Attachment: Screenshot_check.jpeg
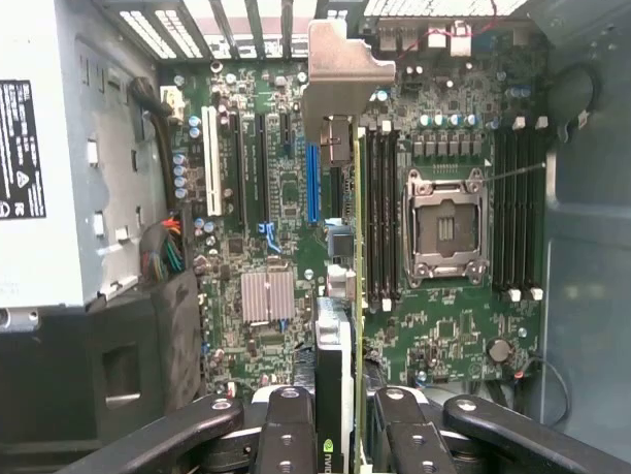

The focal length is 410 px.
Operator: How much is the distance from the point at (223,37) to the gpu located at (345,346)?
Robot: 243 mm
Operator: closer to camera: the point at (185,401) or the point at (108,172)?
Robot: The point at (108,172)
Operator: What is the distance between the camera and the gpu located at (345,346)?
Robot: 124 mm
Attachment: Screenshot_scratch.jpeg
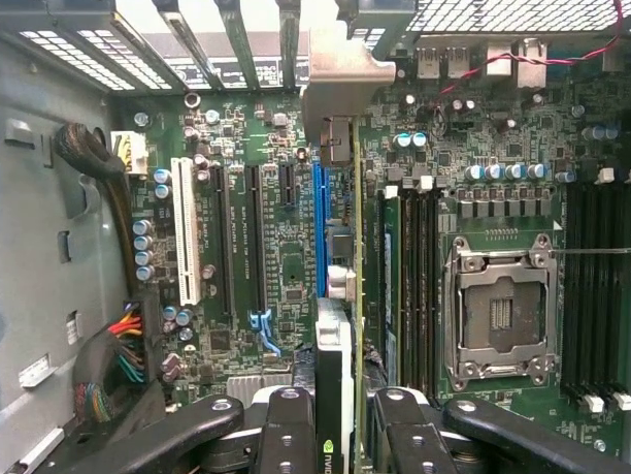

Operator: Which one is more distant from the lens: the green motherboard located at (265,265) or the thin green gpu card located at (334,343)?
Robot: The green motherboard
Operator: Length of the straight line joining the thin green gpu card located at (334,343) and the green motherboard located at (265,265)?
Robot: 132 mm
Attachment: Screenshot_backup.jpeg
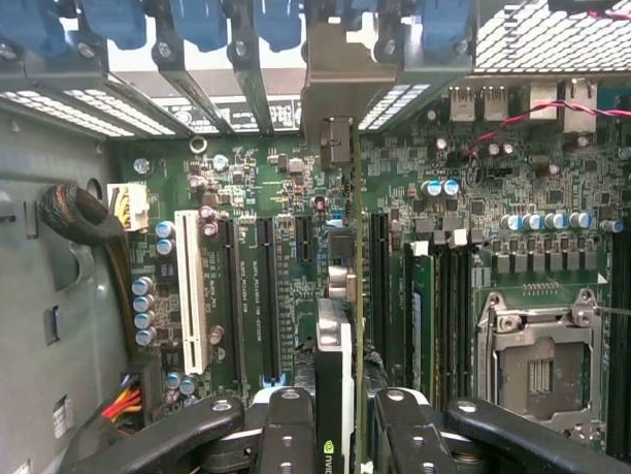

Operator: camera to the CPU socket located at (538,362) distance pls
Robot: 235 mm
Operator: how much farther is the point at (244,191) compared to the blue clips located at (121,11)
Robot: 125 mm
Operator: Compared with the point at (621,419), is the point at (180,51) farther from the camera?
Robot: No
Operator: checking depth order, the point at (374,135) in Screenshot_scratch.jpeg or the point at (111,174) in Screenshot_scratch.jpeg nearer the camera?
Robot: The point at (111,174) in Screenshot_scratch.jpeg
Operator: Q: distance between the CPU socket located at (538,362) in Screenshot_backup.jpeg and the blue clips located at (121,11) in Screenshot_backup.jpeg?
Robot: 258 mm
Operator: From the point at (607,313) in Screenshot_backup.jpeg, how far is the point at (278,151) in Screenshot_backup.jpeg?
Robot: 214 mm
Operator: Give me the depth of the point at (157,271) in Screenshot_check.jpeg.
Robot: 274 mm
